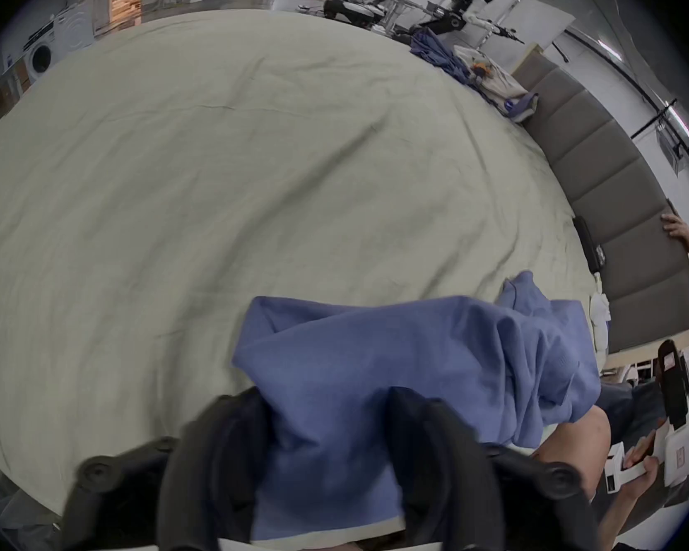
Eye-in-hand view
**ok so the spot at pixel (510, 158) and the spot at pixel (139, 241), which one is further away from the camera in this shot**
spot at pixel (510, 158)

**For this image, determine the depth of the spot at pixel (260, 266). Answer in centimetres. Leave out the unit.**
13.4

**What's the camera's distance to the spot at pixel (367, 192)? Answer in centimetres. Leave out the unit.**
18.4

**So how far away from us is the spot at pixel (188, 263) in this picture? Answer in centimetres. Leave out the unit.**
11.9

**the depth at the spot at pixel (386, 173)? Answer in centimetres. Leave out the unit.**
20.1

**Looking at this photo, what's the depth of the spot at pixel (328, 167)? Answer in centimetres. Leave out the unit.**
18.0

